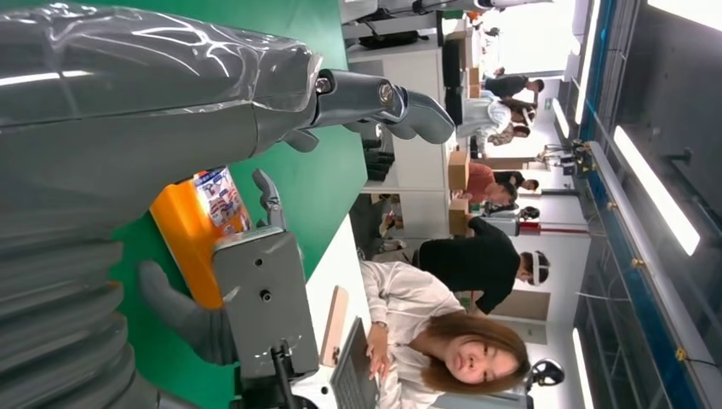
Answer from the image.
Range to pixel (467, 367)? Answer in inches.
Roughly 32.7 inches.
